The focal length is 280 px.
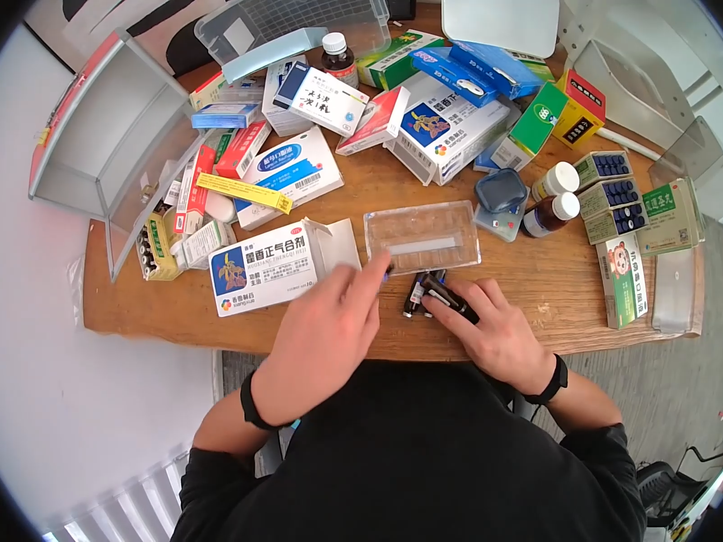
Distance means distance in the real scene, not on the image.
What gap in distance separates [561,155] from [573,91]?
119mm

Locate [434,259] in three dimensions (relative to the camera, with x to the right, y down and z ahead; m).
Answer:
(0.091, -0.015, 0.338)

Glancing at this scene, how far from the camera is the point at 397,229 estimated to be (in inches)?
13.88

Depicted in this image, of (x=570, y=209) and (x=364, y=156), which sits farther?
(x=364, y=156)

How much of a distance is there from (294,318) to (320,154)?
0.751 feet

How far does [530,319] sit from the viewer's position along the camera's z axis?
332mm

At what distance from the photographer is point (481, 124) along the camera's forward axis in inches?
11.41

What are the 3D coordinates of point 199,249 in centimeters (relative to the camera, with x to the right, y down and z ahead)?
(-23.0, -2.9, 34.4)

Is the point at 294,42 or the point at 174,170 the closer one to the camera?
the point at 294,42

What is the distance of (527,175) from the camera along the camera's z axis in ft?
1.120

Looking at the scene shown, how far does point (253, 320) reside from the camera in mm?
368

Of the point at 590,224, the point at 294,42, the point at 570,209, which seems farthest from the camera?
the point at 590,224

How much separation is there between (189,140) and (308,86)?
29.0 centimetres

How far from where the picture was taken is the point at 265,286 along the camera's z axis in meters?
0.322

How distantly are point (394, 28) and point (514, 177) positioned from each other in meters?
0.400

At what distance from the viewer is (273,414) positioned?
0.231 meters

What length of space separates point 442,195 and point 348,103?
0.178m

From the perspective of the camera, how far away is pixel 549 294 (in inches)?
12.96

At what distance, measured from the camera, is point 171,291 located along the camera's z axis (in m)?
0.395

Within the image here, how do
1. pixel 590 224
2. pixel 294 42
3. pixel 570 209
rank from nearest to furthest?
pixel 570 209
pixel 294 42
pixel 590 224

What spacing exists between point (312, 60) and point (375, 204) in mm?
253

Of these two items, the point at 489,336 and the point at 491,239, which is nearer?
the point at 489,336

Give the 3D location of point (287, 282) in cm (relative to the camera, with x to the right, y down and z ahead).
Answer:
(-8.8, 1.4, 32.0)
